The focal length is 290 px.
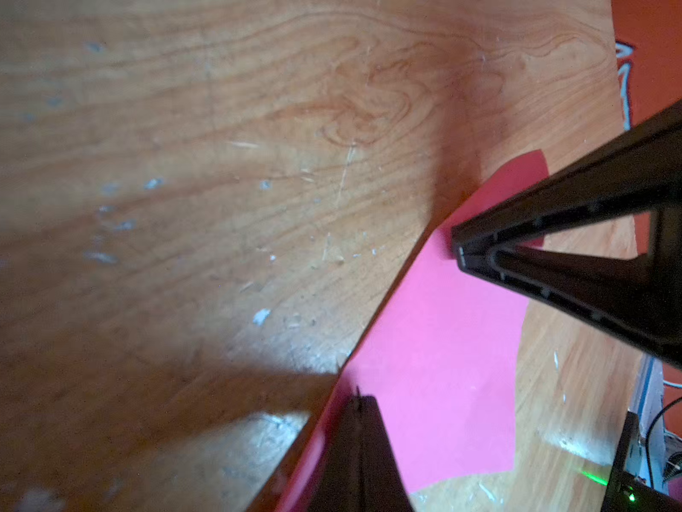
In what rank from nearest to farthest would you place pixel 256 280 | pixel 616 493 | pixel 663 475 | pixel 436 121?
1. pixel 256 280
2. pixel 436 121
3. pixel 616 493
4. pixel 663 475

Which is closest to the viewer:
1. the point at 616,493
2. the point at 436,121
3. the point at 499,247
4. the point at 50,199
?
the point at 50,199

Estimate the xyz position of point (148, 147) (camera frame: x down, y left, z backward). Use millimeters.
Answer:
(-23, 43, -66)

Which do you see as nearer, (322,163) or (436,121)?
(322,163)

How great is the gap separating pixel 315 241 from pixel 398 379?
59 mm

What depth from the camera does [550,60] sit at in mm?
199

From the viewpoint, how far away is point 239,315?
0.251ft

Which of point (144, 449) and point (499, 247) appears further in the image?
point (499, 247)

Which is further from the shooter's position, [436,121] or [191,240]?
[436,121]

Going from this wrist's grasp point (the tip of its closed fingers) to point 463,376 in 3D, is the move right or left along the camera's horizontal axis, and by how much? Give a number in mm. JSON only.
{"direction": "right", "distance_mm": 51}

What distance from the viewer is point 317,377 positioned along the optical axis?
3.52 inches

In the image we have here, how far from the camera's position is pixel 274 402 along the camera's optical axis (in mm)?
82

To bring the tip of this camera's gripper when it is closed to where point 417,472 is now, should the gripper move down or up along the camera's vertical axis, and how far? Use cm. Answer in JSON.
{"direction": "down", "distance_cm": 3.2}

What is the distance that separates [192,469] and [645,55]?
23.54 inches

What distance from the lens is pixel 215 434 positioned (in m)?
0.07

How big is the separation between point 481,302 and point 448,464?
0.231ft

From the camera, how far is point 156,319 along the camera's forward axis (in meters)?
0.07

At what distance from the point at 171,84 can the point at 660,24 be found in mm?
566

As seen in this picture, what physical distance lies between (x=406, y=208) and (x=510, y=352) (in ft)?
0.36

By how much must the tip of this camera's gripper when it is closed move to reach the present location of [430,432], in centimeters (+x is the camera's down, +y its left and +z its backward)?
(1.9, -3.2, -2.1)

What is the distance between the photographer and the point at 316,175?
0.09 m

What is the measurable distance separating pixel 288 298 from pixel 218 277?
0.065 ft

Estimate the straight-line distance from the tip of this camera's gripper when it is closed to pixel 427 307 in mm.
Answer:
47

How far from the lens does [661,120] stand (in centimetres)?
7.1

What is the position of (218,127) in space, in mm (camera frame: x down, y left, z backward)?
(-31, 31, -74)

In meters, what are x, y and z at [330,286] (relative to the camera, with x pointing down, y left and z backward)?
(0.009, 0.003, -0.092)

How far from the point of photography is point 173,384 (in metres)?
0.07
